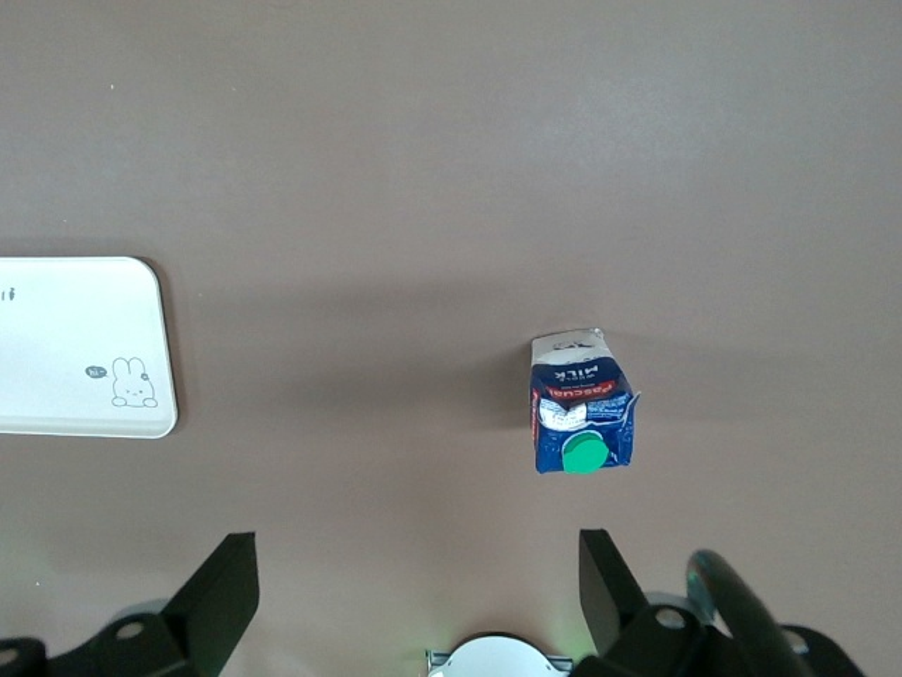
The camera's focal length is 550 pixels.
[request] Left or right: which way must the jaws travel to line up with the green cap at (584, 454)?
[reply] right
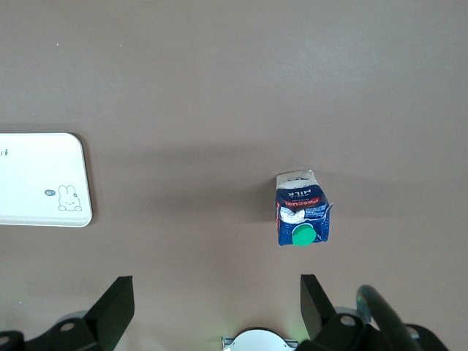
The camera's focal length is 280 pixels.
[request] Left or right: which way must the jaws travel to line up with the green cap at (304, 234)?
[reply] right
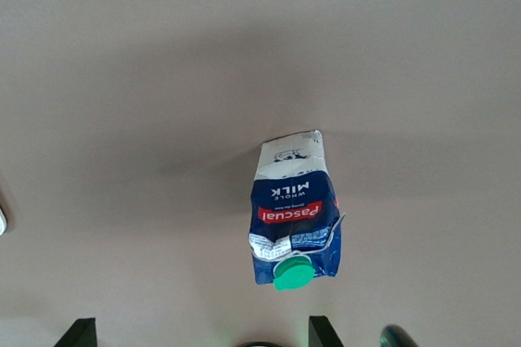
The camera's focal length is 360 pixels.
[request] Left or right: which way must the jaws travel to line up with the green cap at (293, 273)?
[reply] right
